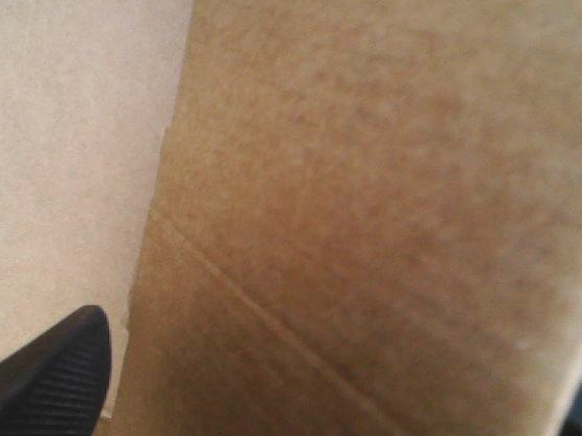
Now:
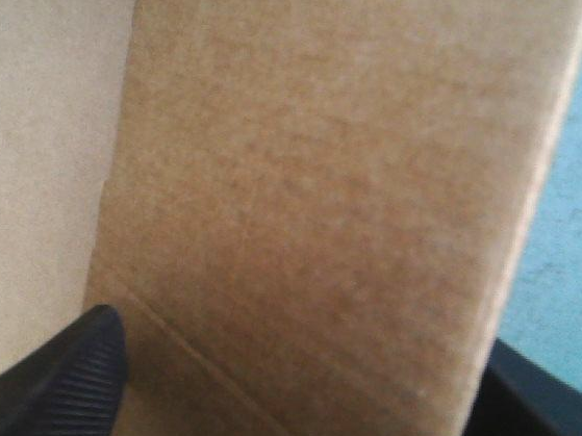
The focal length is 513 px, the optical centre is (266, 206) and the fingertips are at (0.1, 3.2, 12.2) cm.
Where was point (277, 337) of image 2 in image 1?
[344, 285]
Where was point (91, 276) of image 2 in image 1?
[148, 227]
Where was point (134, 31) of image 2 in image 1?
out of view
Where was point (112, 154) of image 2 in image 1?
[175, 98]
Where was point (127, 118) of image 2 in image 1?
[191, 59]
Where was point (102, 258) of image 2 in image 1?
[160, 207]
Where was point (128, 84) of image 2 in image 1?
[195, 24]
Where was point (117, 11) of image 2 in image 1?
out of view
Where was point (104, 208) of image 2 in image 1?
[165, 155]
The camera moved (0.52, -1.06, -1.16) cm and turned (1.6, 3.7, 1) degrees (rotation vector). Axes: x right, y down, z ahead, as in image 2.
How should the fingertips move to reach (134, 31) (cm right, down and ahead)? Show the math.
Match in image 1: out of view, so can't triangulate
Depth by eye ≈ 16.3 cm
Right of the camera = (x − centre x) × depth ÷ focal length = (134 − 266) × 16.3 ÷ 513 = -4.2 cm
Down from the camera = (y − centre y) × depth ÷ focal length = (31 − 206) × 16.3 ÷ 513 = -5.6 cm
Offset = (right, down, depth) − fingertips = (-4.2, -5.6, 16.3) − (0.1, 3.2, 12.2) = (-4.3, -8.8, 4.1) cm
Between the fingers? no
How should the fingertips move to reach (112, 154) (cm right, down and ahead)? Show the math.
Match in image 1: (175, 98)
Lens distortion: small
Corrected for the turn = (175, 98) rotated by (-1.6, -3.7, -1) degrees = (139, 113)
Shift in y = 113 − 154 = -41 px
Pixels from centre = 113 − 206 = -93 px
Depth = (focal length × move down − pixels from centre × move ahead) ÷ shift = (513 × (-1.06) − (-93) × (-1.16)) ÷ (-41) = (-543.78 − 107.88) ÷ (-41) = -651.66 ÷ (-41) = 15.9 cm
Right of the camera = (x − centre x) × depth ÷ focal length = (112 − 266) × 15.9 ÷ 513 = -4.8 cm
Down from the camera = (y − centre y) × depth ÷ focal length = (154 − 206) × 15.9 ÷ 513 = -1.6 cm
Offset = (right, down, depth) − fingertips = (-4.8, -1.6, 15.9) − (0.1, 3.2, 12.2) = (-4.9, -4.8, 3.7) cm
Between the fingers? no
